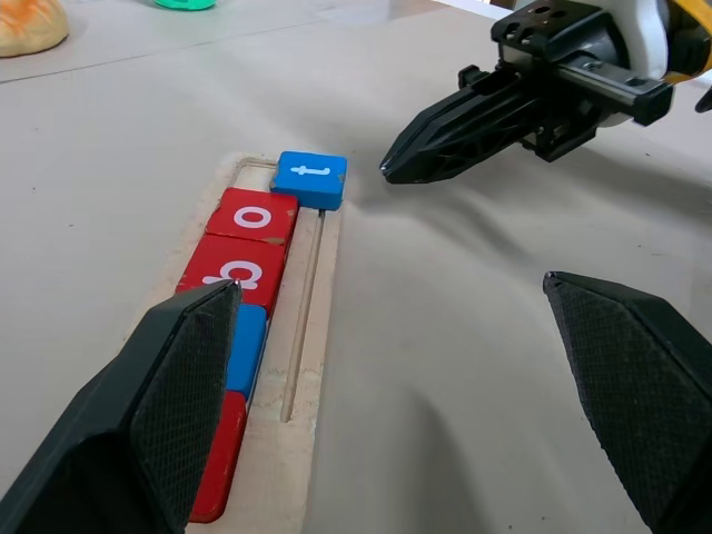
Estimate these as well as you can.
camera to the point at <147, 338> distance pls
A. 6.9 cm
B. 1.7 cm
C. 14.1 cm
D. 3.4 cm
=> A. 6.9 cm
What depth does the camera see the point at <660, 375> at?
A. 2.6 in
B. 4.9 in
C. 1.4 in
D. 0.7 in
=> A. 2.6 in
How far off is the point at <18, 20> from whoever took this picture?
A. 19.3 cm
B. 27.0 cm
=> B. 27.0 cm
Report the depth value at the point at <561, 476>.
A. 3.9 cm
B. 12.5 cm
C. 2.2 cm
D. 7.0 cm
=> B. 12.5 cm
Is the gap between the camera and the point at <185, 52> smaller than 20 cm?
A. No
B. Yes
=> A. No
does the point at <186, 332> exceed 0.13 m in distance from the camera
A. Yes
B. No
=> B. No
